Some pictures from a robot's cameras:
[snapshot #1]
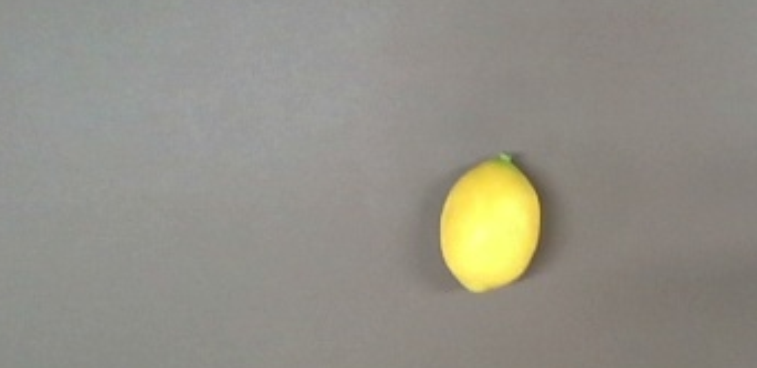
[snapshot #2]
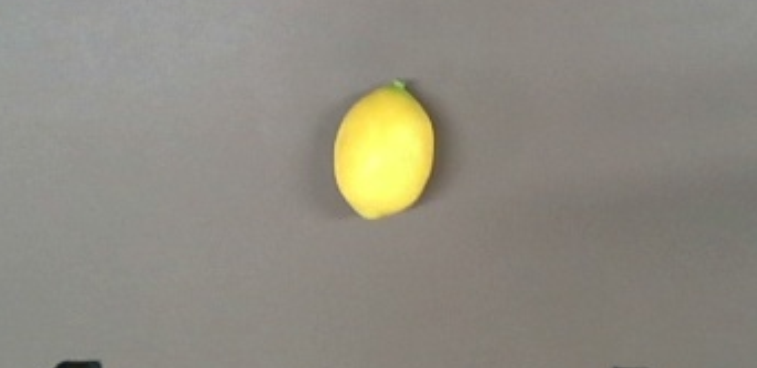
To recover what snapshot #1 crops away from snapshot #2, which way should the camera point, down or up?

down

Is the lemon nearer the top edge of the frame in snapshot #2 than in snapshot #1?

yes

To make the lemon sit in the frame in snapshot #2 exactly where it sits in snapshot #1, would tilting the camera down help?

no

